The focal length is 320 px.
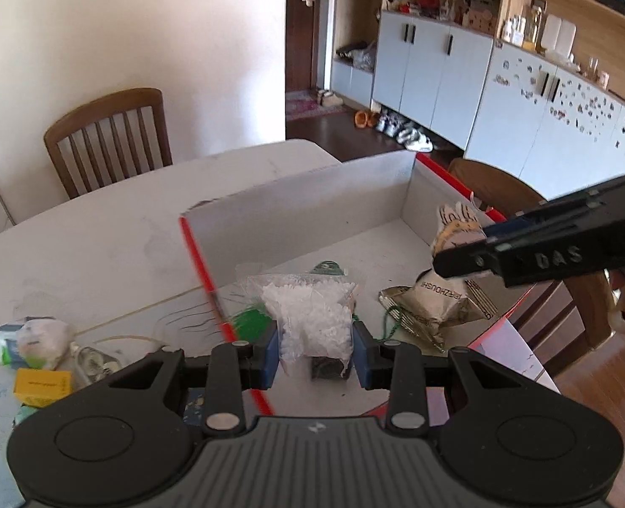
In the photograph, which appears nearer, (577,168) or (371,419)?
(371,419)

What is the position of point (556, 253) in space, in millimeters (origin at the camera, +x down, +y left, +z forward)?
(0, -97, 98)

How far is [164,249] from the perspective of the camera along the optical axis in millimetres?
383

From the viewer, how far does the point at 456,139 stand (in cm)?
188.7

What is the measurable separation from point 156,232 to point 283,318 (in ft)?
1.097

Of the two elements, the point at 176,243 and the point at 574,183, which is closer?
the point at 176,243

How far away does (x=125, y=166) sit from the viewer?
1.013 meters

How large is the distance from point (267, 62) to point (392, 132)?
144.2cm

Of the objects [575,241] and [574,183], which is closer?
[575,241]

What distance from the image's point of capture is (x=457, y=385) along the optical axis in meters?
0.077

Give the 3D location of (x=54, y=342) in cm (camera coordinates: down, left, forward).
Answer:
(9.4, 27.3, 24.0)

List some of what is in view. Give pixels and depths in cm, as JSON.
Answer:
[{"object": "red box", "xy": [412, 208], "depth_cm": 40.3}, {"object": "cabinets", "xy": [437, 64], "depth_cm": 172.2}]

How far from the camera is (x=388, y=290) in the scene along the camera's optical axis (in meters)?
0.339

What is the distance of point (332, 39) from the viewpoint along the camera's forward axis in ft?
8.194

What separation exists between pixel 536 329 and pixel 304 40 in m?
3.087

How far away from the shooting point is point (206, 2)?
0.802 m

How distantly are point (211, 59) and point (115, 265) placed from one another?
97.6 cm

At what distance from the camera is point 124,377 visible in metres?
0.075
